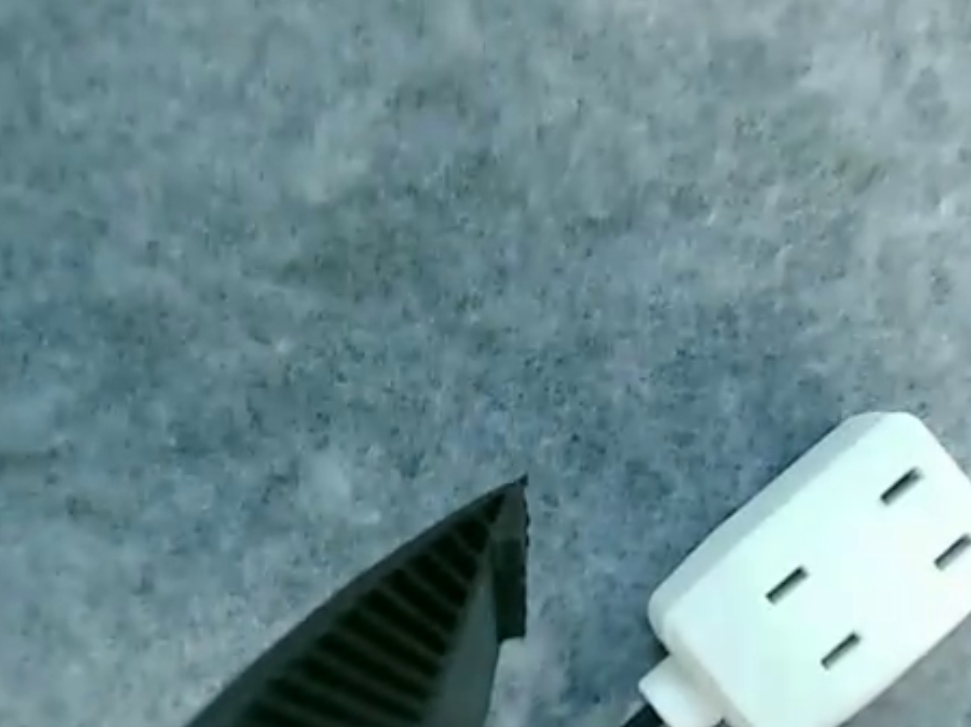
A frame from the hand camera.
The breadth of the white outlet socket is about 34 mm.
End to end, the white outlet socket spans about 57 mm.
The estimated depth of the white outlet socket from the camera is 138 mm.
